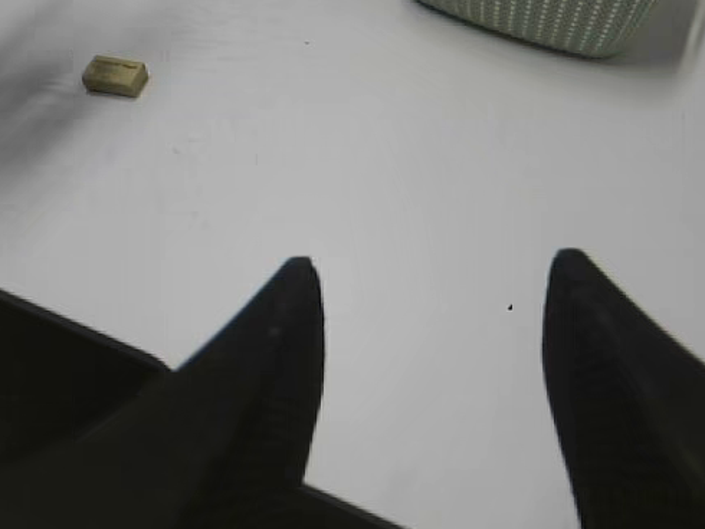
Query: Give the horizontal offset in the image from the fingertips to the eraser at <115, 75>. I need it in centimetres. Leave out the unit. Use signs: + is right.
Result: -19.3
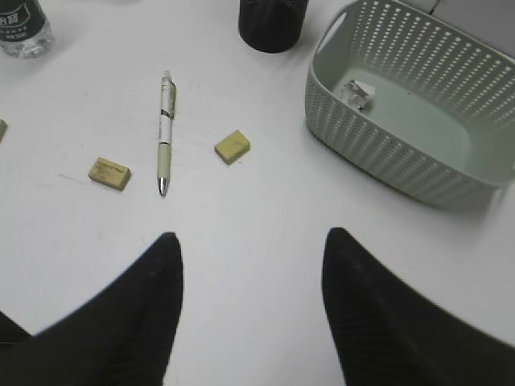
Query: Give the horizontal offset in the image from the fingertips to the crumpled paper at <358, 90>. I need it in centimetres. Leave out the unit. Positive means right.
Result: 11.5
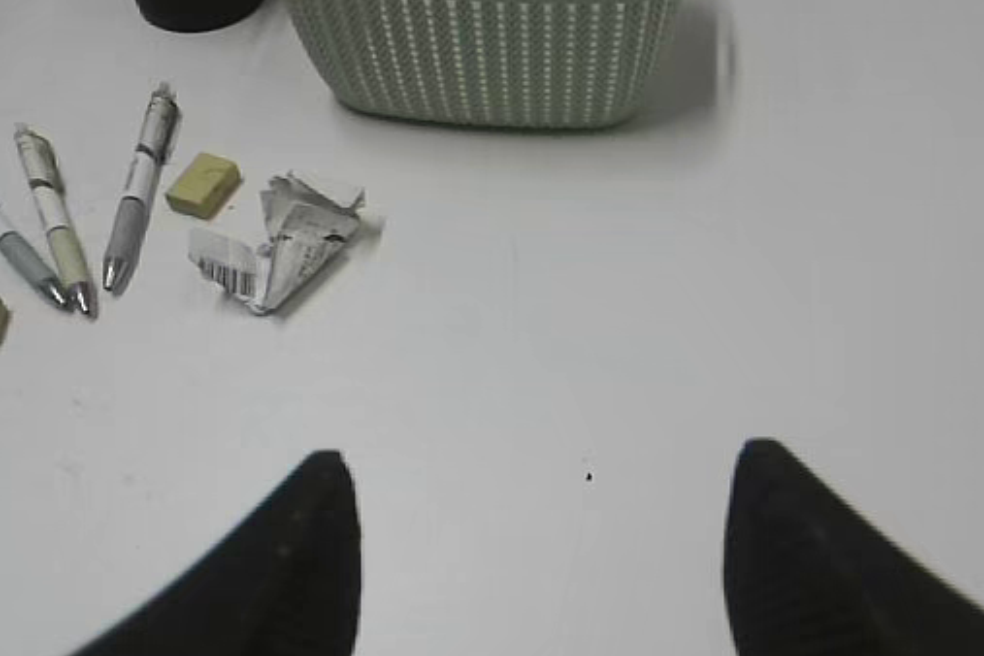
Query: Give the horizontal offset in the image from the fingertips to the basket at <484, 35>. I need it in centimetres. Leave out the unit. Positive means right.
Result: -2.2
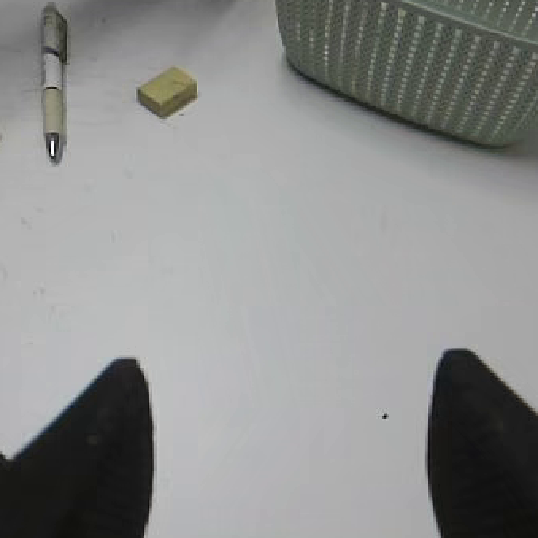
Query: Give the horizontal offset in the image from the fingertips to the beige pen at <54, 83>. I need it in centimetres. Leave out the unit. Count right as positive.
Result: -13.9
